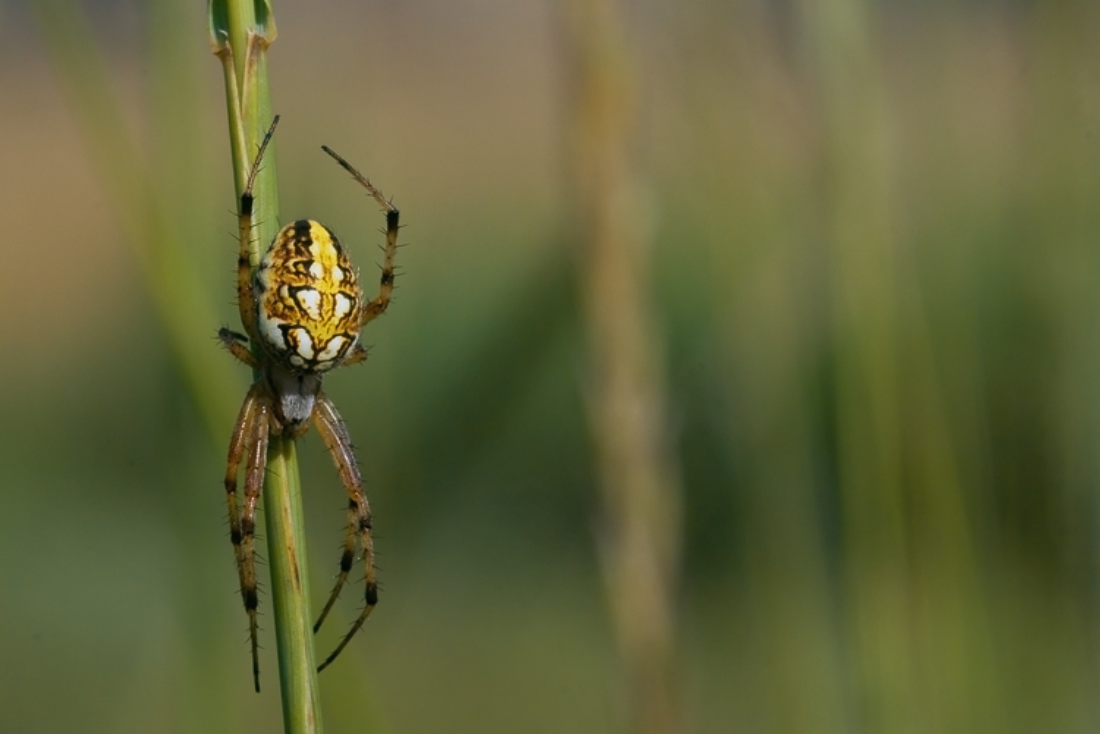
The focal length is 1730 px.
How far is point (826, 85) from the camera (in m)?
0.070
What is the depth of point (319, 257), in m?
0.070
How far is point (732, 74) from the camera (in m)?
0.076
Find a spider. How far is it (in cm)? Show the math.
Pixel: (294, 372)
Edge pixels: (258, 689), (276, 116)
Span in pixels = sqrt((276 - 258)^2 + (689 - 116)^2) = 573 px
Actual span ≈ 2.4 cm
Distance from the camera = focal length * actual span / span in pixels = 1730 * 2.4 / 573 = 7.2 cm
